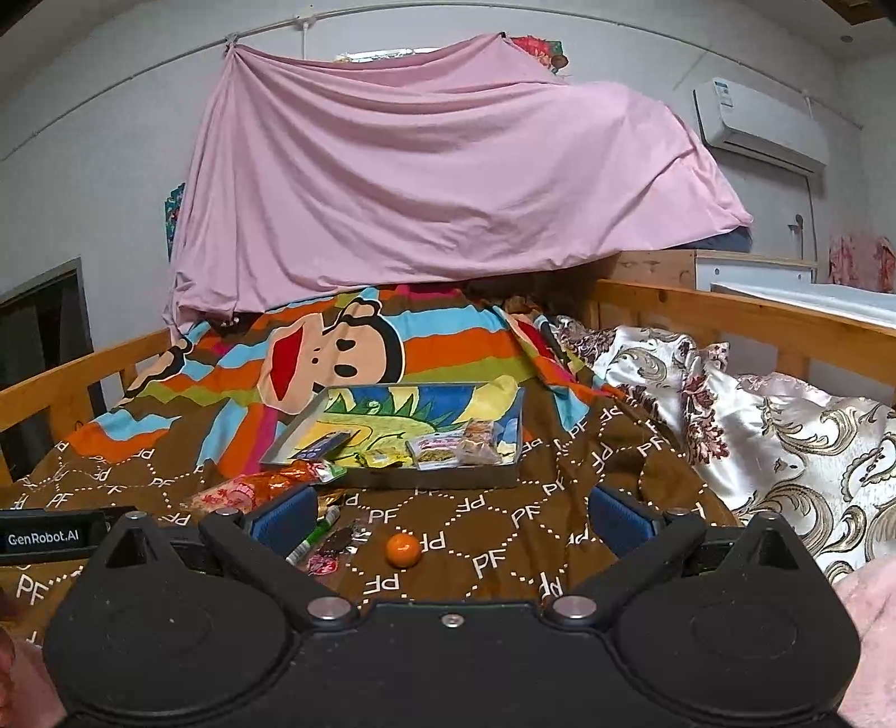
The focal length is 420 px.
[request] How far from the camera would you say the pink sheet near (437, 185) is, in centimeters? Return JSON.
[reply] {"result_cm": 91.7}
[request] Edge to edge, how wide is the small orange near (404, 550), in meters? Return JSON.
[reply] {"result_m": 0.036}
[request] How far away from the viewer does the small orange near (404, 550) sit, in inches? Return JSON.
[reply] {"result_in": 14.0}
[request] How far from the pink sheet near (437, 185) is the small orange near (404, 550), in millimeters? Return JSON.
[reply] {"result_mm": 839}
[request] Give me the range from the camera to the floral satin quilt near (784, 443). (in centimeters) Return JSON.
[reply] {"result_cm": 29.2}
